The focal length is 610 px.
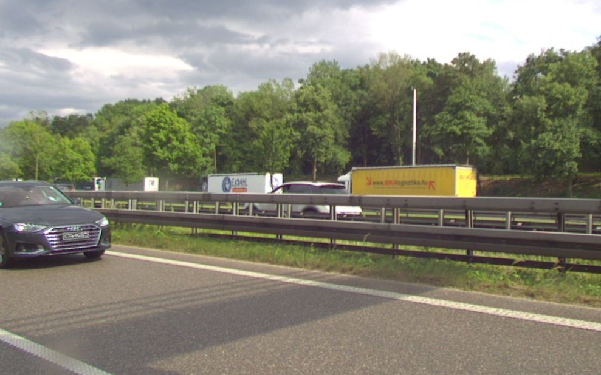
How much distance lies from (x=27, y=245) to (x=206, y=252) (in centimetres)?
308

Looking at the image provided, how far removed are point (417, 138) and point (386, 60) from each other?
33.5 ft

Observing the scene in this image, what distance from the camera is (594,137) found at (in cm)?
4737

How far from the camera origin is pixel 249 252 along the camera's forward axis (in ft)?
36.0

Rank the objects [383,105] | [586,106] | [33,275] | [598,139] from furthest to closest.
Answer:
[383,105] → [586,106] → [598,139] → [33,275]

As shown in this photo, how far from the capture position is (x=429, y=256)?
29.8ft

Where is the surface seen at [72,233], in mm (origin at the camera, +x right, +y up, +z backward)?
(-4061, -794, -11042)

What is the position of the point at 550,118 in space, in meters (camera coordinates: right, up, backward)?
(20.31, 5.46, -48.08)

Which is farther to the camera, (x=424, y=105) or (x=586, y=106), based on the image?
(x=424, y=105)

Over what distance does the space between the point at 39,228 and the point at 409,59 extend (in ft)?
230

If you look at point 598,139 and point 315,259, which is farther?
point 598,139

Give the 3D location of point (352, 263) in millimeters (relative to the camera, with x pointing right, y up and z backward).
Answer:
(816, -1136, -9294)

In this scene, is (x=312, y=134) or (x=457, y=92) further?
(x=312, y=134)

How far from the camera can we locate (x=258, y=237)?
1267cm

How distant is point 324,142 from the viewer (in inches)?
2926

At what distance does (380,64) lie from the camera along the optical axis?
2988 inches

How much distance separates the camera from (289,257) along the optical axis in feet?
33.5

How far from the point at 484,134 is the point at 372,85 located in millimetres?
22334

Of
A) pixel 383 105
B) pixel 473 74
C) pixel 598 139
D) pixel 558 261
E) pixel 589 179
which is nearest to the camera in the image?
pixel 558 261

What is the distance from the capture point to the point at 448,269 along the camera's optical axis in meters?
8.37

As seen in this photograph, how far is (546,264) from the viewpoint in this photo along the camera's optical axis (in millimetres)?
7872

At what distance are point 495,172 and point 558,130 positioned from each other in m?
28.4

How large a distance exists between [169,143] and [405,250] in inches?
2296
